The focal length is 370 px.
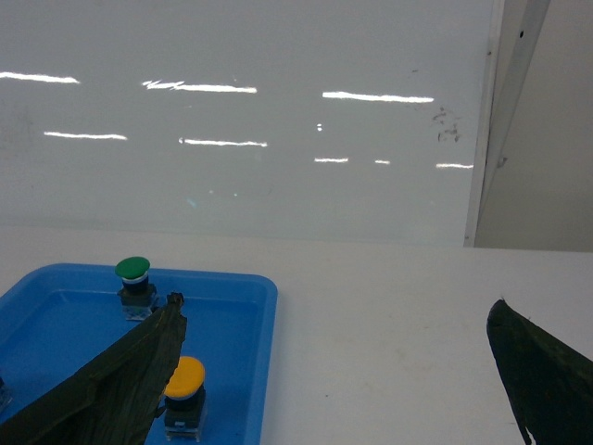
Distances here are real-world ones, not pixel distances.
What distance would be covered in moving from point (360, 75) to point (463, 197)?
277 millimetres

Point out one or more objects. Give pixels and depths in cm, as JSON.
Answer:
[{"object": "yellow button", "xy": [183, 375], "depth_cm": 30.4}, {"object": "green button", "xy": [132, 269], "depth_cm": 42.1}, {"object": "blue box", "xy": [264, 352], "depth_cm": 38.8}]

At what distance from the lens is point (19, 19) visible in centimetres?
58.5

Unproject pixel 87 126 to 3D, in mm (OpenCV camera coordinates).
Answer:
(-362, -180, 625)

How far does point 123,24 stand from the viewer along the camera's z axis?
585mm

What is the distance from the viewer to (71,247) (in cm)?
59.5

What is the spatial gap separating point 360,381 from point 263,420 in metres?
0.112

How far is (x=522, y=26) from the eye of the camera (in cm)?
55.3

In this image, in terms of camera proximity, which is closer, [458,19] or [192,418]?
[192,418]

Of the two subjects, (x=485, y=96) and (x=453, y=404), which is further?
(x=485, y=96)

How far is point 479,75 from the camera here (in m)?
0.616

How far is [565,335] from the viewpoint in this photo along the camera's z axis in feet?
1.579

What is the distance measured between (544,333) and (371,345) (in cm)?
37.9

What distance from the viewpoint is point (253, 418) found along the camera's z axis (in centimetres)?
32.2

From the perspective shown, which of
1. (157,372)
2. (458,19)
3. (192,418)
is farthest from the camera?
(458,19)

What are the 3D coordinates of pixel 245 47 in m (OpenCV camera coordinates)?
(-0.092, -0.297, 0.592)

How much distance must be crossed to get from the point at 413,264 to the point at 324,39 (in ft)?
1.273

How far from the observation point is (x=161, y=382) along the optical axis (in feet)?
0.287
